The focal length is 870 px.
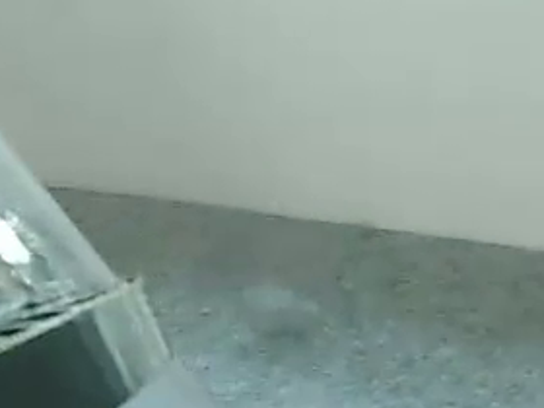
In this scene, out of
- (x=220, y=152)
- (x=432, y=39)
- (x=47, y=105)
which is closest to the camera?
(x=432, y=39)

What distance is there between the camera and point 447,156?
1.636 ft

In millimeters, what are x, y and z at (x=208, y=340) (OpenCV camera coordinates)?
(-33, 71, 450)

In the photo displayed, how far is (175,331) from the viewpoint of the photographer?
46.3 cm

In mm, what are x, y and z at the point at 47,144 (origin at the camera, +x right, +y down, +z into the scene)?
(-165, -43, 668)

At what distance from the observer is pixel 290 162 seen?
1.833 ft

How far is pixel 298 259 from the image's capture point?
0.519 m

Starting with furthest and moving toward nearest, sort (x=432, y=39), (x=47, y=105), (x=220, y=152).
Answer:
(x=47, y=105) > (x=220, y=152) > (x=432, y=39)

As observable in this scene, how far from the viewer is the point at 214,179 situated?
598 mm

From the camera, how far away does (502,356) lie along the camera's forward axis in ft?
1.315

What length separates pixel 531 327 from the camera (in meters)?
0.420

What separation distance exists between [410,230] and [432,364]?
142mm

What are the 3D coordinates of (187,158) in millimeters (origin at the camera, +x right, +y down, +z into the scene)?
(-57, -30, 603)

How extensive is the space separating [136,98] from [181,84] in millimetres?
41

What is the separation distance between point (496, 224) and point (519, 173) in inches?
1.39

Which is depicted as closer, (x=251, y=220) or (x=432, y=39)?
(x=432, y=39)

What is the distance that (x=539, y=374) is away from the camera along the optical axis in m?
0.384

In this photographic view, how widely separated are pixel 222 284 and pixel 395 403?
0.509 ft

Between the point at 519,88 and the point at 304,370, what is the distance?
0.615 feet

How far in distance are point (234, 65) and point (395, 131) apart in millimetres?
112

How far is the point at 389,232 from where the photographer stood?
53.6cm

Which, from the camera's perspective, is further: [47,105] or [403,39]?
[47,105]
